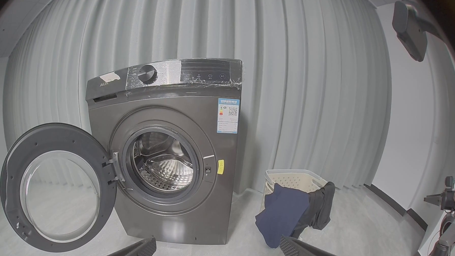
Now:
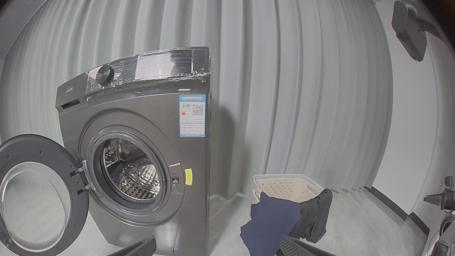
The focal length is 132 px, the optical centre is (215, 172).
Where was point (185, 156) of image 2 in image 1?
[219, 149]
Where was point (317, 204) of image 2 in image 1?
[322, 194]
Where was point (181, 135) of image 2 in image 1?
[218, 131]
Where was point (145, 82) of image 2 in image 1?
[189, 85]
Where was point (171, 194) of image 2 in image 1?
[202, 183]
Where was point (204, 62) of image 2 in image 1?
[240, 73]
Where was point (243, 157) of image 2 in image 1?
[253, 154]
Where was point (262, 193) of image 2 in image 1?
[275, 184]
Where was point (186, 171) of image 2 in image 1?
[219, 161]
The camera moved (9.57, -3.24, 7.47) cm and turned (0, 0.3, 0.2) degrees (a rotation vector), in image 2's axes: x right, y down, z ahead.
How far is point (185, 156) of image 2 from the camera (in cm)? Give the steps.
Same point in image 1: (219, 149)
Lens distortion: small
With the camera's turn undone = (219, 149) rotated by (0, -0.3, -0.2) degrees = (218, 149)
Parallax in x = 218 − 185 = 33 px
Pixels from centre = 218 − 215 = 3 px
Depth = (focal length × move right − pixels from centre × move ahead) ÷ parallax = (132 × 9.57 − 3 × 7.47) ÷ 33 = (1263.24 − 22.41) ÷ 33 = 1240.83 ÷ 33 = 37.6 cm
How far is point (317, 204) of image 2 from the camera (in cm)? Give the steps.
Same point in image 1: (322, 194)
Lens distortion: too large to triangulate
Depth ≈ 51.3 cm
